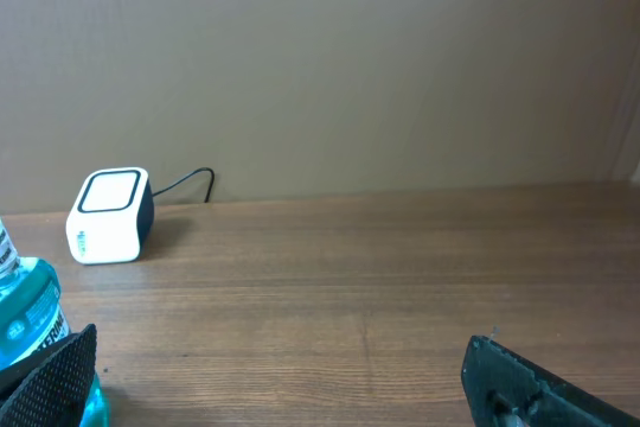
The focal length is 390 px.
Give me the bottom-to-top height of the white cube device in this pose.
8.5 cm
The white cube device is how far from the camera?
47.0 cm
